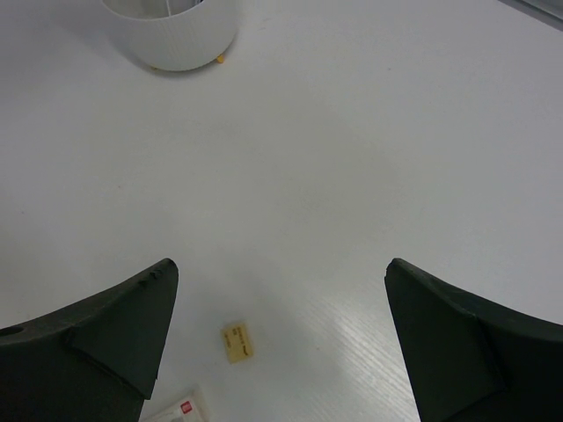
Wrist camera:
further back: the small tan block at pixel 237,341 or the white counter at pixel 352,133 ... the white counter
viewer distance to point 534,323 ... 7.8 centimetres
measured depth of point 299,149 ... 39.5 centimetres
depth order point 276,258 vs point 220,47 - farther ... point 220,47
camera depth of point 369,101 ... 41.2 centimetres
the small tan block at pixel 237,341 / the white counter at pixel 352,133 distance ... 25.6 centimetres
